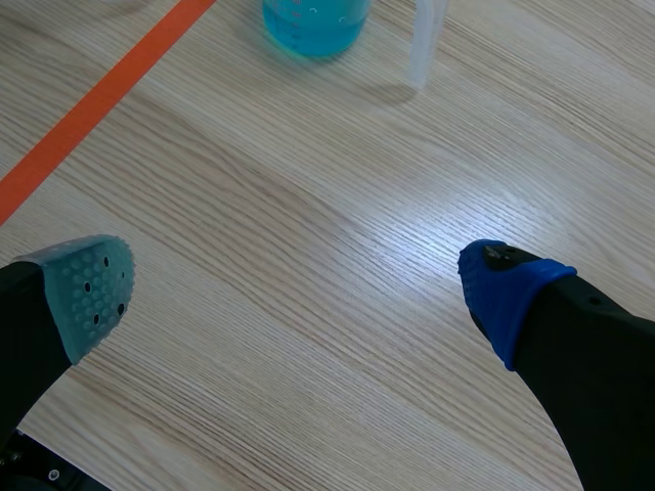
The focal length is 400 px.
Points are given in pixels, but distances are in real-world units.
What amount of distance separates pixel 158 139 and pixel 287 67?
10.7 centimetres

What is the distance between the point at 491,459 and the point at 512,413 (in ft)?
0.101

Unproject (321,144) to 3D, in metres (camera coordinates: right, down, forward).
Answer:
(-0.008, -0.069, 0.282)

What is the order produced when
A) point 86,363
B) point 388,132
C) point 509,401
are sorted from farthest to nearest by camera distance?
point 388,132 > point 509,401 > point 86,363

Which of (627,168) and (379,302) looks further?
(627,168)

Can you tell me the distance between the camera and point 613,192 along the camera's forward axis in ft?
1.014

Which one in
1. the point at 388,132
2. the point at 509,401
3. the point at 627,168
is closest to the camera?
the point at 509,401

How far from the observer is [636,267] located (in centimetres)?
29.4

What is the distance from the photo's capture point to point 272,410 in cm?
23.1

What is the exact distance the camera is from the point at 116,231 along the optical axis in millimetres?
245

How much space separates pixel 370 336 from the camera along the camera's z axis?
0.251 meters

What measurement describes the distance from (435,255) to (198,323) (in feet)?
0.521

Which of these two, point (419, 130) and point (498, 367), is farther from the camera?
point (419, 130)

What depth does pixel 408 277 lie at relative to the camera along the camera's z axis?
0.265 meters

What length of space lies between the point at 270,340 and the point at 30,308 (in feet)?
0.565

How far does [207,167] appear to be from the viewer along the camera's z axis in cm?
26.5

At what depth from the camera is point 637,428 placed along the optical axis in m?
0.061

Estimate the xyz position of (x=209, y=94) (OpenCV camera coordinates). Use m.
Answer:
(-0.087, -0.104, 0.279)

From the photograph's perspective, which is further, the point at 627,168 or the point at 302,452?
the point at 627,168

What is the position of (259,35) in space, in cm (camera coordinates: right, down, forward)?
(-5.6, -15.7, 29.9)

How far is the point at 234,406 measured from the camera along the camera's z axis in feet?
0.750

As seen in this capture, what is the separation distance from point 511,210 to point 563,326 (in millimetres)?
233
